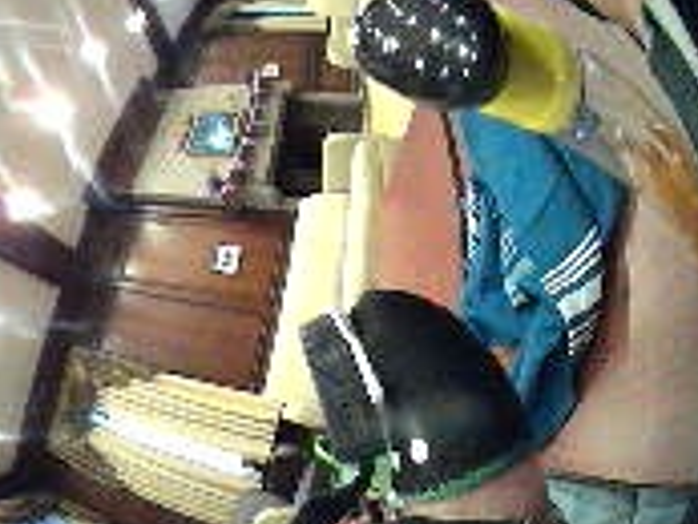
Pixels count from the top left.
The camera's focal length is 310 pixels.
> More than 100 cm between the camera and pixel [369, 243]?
Yes
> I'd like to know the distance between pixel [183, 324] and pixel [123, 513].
268 cm
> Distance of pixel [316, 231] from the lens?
234 cm
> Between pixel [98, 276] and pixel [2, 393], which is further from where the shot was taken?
Pixel [98, 276]
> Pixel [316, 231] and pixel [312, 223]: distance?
9 cm
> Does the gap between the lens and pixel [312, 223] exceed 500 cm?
No
